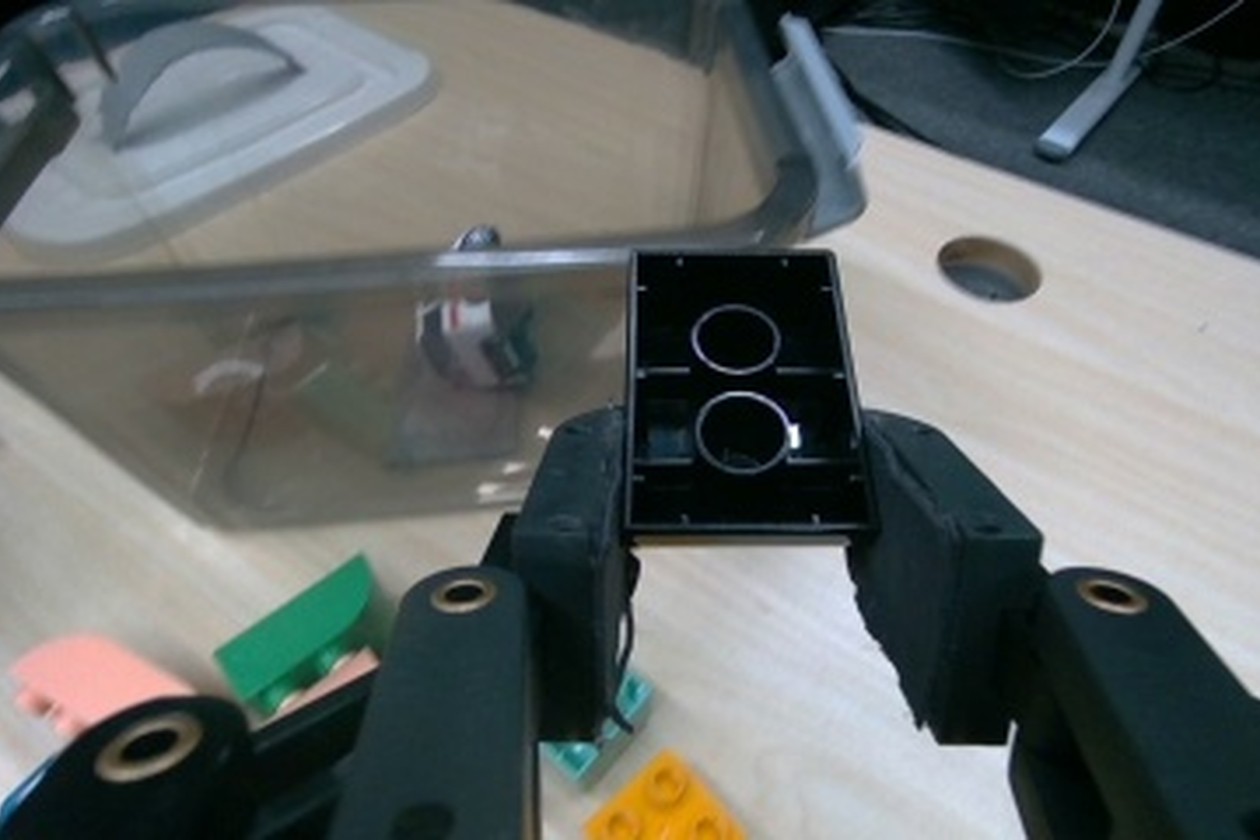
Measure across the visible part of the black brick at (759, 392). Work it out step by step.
Real span ≈ 2.9 cm
Opposite edges: (629, 395), (857, 391)
Span in pixels = √((857 - 629)² + (395 - 391)²) = 228 px
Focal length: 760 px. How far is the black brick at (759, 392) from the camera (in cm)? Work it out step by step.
Distance = focal length × real span / span in pixels = 760 × 2.9 / 228 = 9.7 cm
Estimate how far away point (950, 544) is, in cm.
6.9
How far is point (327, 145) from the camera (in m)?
0.30
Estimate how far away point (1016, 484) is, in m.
0.29
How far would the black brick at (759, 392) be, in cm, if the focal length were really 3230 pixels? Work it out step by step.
Distance = focal length × real span / span in pixels = 3230 × 2.9 / 228 = 41.1 cm
